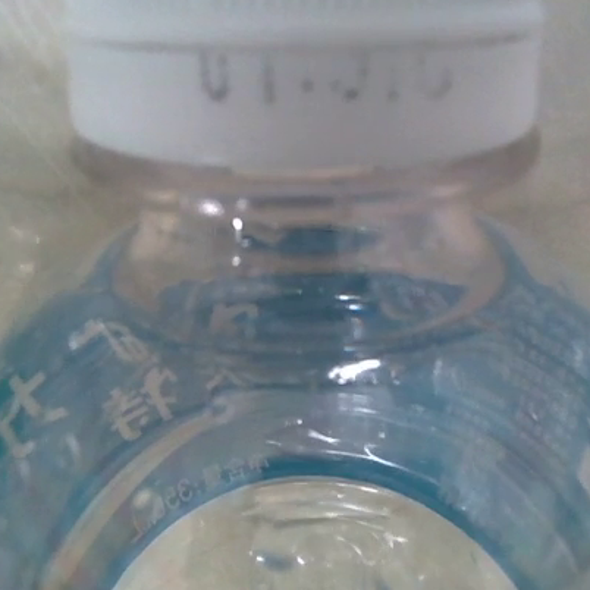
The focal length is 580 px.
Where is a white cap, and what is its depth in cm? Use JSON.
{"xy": [244, 50], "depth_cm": 7.0}
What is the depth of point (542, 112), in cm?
7.4
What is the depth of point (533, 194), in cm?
7.9
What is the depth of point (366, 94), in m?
0.073
